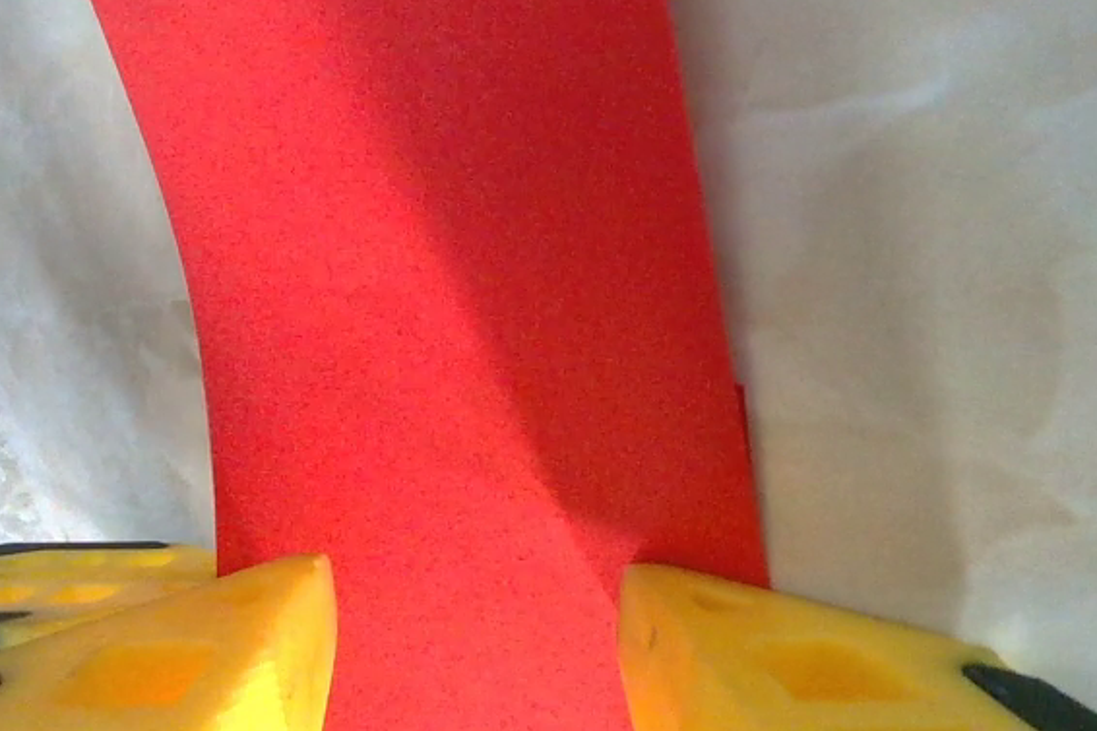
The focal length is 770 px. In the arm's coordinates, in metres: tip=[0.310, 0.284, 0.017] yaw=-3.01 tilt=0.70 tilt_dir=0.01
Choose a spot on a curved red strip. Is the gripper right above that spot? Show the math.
Curved red strip: pixel (437, 220)
Going straight down, the gripper lands at: (537, 562)
Offset right in the image: about -0.016 m
Offset up in the image: about 0.042 m
Image right, in the arm's axes = (cos(yaw), sin(yaw)) = (cos(-3.01), sin(-3.01)) = (-0.991, -0.131)
Image up, in the arm's axes = (-sin(yaw), cos(yaw)) = (0.131, -0.991)
Move = offset right * image right + offset up * image up = -0.016 * (-0.991, -0.131) + 0.042 * (0.131, -0.991) = (0.021, -0.040) m
New position = tip + move = (0.310, 0.284) + (0.021, -0.040) = (0.331, 0.244) m
Distance to move = sqrt(0.021^2 + (-0.040)^2) = 0.045 m
Lined up (within 0.02 m)? 0.045 >= 0.02, so no
